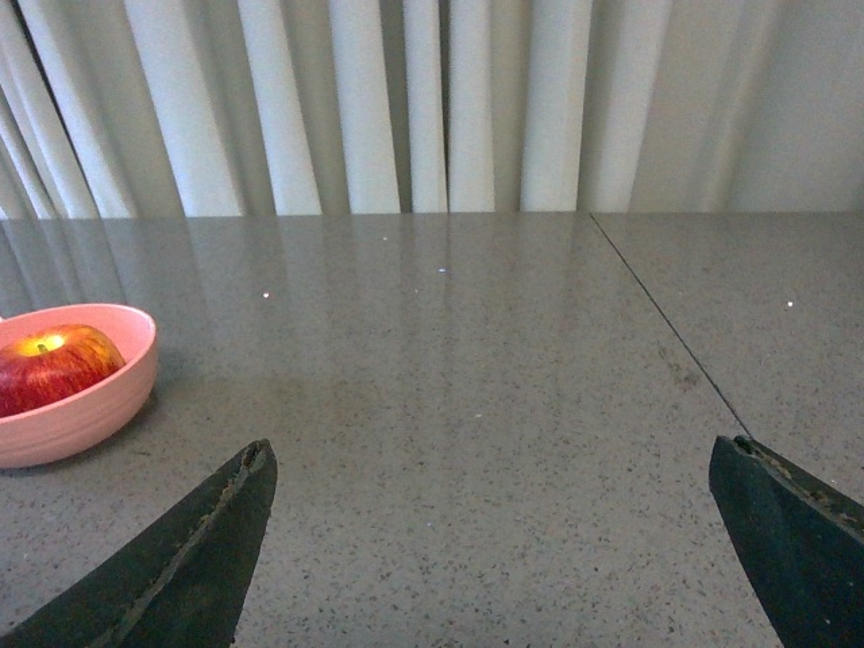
Laterally, the bowl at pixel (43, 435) lies away from the gripper tips by 21.9 cm to the left.
Laterally, the apple lies away from the gripper tips by 23.9 cm to the left.
Moving straight along its axis, the tool tip reaches the level of the bowl after 14.5 cm.
To be level with the apple, the gripper must still advance 19.0 cm.
